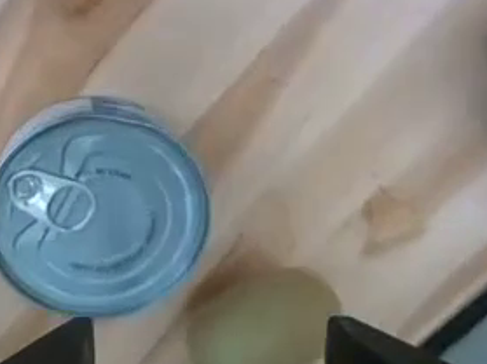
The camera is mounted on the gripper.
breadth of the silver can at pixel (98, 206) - 84 mm
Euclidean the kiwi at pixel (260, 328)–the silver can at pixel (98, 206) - 90 mm
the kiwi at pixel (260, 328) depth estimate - 246 mm
